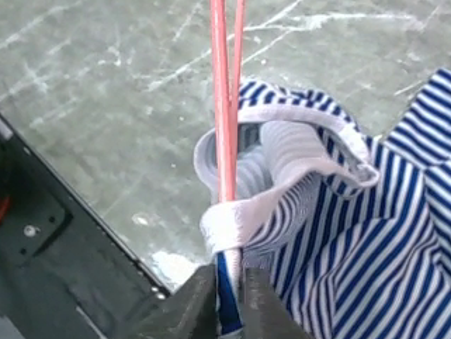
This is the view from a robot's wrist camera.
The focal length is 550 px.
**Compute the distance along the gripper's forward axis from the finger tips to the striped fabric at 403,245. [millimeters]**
156

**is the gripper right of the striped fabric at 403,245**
No

